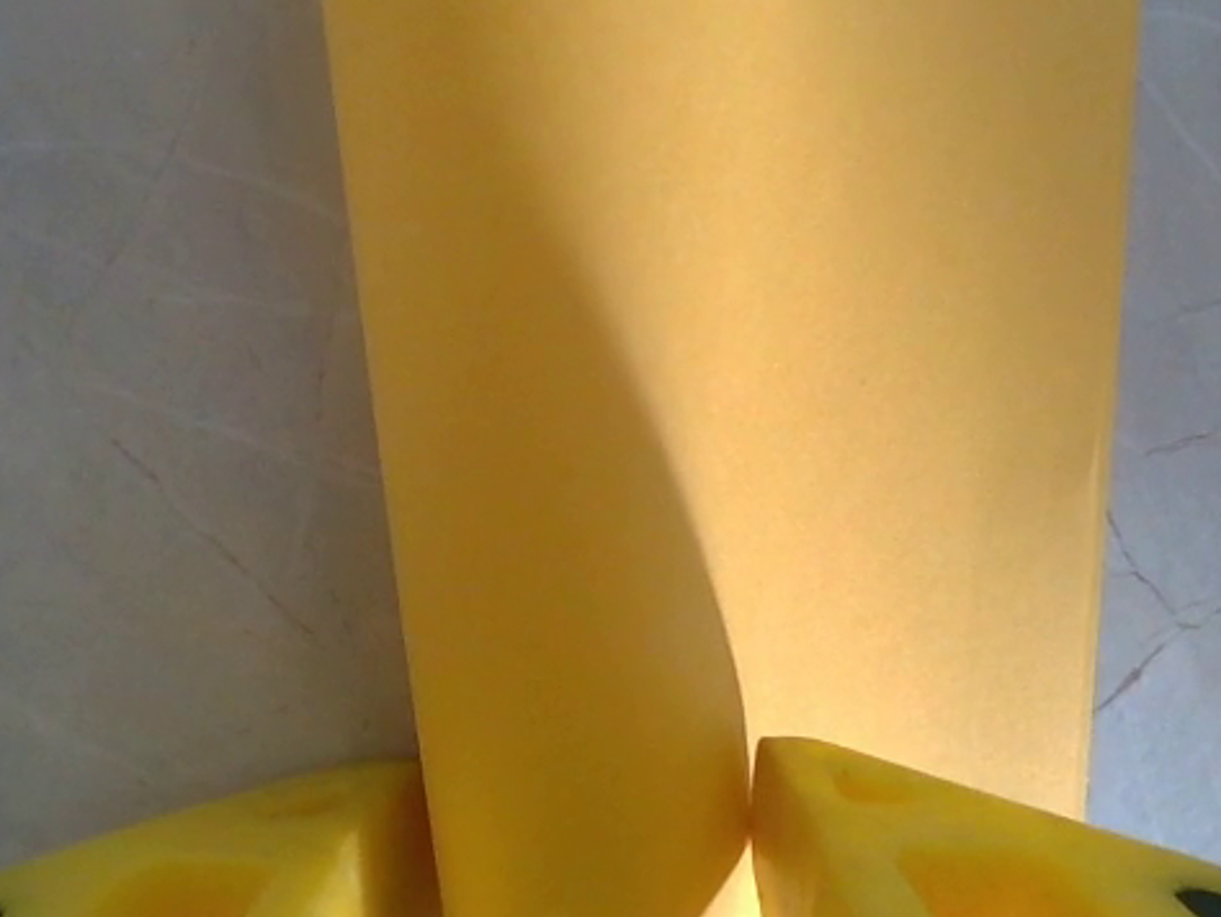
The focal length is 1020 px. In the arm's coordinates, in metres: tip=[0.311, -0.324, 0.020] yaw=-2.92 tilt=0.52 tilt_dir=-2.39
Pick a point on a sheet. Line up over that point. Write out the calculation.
Sheet: at (792, 253)
Where the gripper would land: (578, 793)
Offset right in the picture ~ 0.020 m
Offset up in the picture ~ 0.049 m
Picture right, in the arm's axes = (cos(yaw), sin(yaw)) = (cos(-2.92), sin(-2.92)) = (-0.976, -0.220)
Picture up, in the arm's axes = (-sin(yaw), cos(yaw)) = (0.220, -0.976)
Move = offset right * picture right + offset up * picture up = 0.020 * (-0.976, -0.220) + 0.049 * (0.220, -0.976) = (-0.009, -0.052) m
New position = tip + move = (0.311, -0.324) + (-0.009, -0.052) = (0.302, -0.376) m
Length of the move = sqrt((-0.009)**2 + (-0.052)**2) = 0.053 m
Lined up before the move (within 0.02 m)? 0.053 >= 0.02, so no
